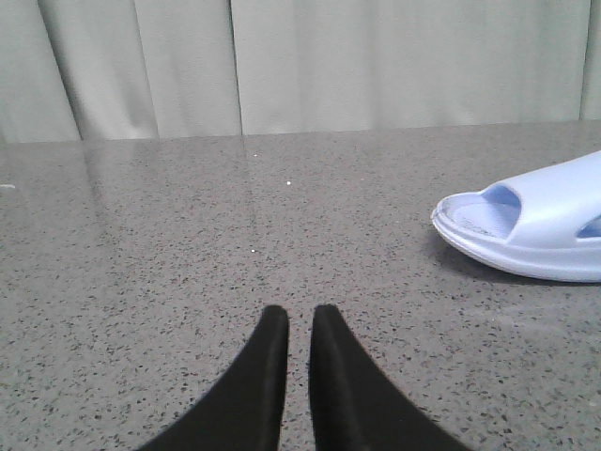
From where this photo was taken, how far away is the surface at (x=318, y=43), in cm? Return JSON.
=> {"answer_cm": 59.2}
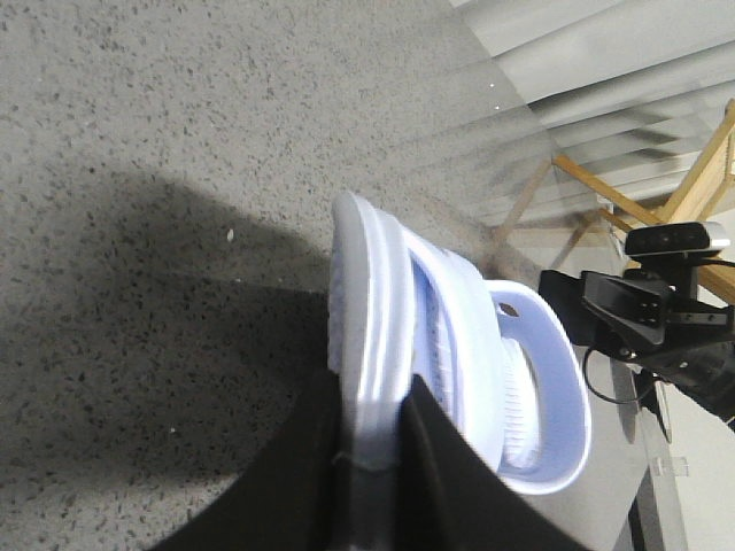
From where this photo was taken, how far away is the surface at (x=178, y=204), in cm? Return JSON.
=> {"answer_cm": 21.7}
